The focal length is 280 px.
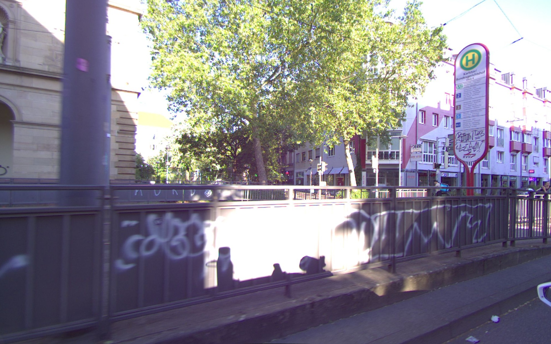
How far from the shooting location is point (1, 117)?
1615 centimetres

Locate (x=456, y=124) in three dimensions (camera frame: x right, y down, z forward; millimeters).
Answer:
(3164, -847, 4999)

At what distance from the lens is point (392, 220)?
10.8 ft

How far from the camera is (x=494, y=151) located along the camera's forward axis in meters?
40.6

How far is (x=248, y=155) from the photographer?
29220mm

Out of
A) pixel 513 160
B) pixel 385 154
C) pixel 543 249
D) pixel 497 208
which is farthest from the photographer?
pixel 513 160

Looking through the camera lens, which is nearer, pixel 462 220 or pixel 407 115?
pixel 462 220

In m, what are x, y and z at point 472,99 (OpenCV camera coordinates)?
(3.33, -1.21, 4.82)

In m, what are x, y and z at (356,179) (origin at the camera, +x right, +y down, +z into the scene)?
(8.81, 0.53, 31.34)

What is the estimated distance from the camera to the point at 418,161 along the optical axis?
103 feet

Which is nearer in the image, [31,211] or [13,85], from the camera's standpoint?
[31,211]

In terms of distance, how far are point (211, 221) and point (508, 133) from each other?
50.4 metres

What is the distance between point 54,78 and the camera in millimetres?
1842

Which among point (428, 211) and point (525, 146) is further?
point (525, 146)

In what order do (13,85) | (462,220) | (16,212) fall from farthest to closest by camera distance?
(13,85) → (16,212) → (462,220)

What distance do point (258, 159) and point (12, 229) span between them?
14900 millimetres

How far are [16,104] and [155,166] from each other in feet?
208

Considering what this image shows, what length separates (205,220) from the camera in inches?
346

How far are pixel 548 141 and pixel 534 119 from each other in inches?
278

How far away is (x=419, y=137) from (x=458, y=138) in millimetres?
29460

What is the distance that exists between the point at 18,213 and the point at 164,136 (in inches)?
2469

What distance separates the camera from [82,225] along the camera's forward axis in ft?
24.5

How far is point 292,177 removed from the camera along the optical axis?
51734 millimetres
